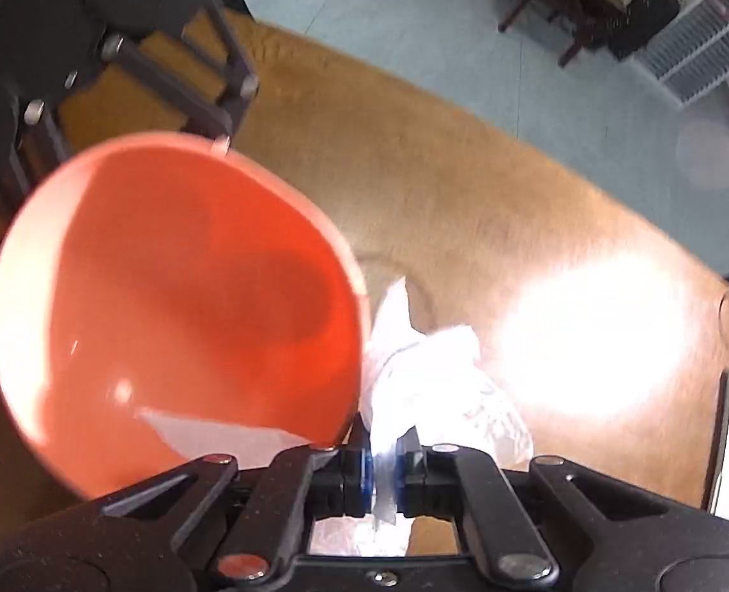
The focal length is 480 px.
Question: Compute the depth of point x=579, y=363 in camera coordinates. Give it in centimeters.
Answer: 44.1 centimetres

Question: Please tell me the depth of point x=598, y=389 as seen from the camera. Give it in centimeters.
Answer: 43.9 centimetres

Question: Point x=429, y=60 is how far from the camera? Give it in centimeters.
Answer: 163.3 centimetres

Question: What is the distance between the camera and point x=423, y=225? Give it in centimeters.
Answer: 42.4 centimetres

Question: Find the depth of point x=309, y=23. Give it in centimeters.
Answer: 149.1 centimetres

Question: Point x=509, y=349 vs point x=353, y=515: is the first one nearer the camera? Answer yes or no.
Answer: no

